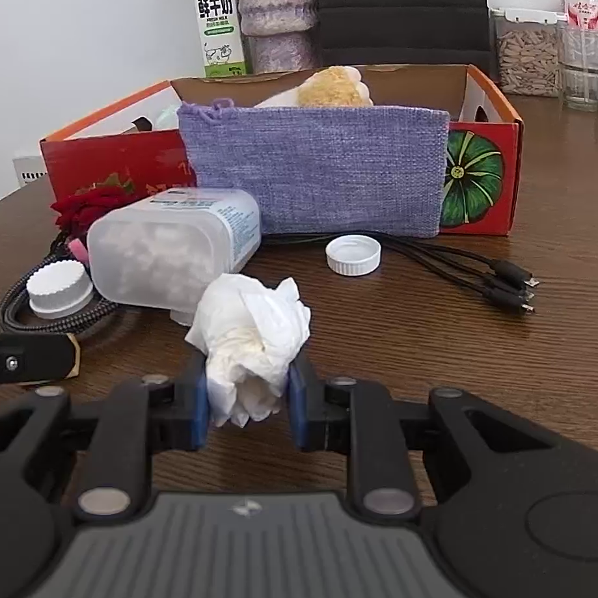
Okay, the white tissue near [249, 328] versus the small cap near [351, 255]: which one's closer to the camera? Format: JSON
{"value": "white tissue"}
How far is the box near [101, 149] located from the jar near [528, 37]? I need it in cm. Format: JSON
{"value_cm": 58.5}
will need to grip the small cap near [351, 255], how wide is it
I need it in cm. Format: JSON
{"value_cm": 3.0}
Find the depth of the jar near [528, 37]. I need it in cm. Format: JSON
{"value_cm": 54.8}
